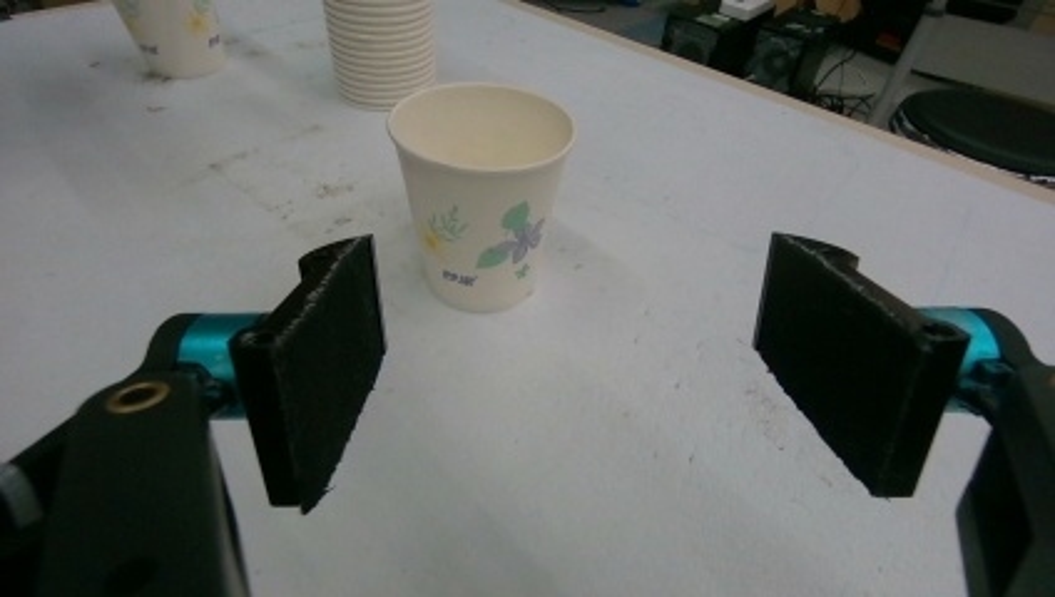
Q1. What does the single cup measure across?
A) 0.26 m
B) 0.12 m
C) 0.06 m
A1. C

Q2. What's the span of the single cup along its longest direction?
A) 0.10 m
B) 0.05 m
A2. A

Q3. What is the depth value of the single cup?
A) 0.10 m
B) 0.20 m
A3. B

